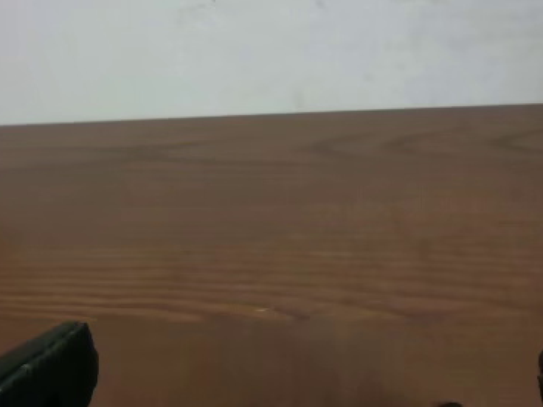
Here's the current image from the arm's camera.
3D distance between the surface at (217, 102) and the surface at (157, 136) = 89 millimetres
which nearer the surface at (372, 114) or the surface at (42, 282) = the surface at (42, 282)
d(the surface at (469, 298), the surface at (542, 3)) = 378 millimetres
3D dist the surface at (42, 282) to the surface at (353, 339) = 251 millimetres
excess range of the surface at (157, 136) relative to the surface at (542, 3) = 111 millimetres
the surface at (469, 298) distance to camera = 322 millimetres
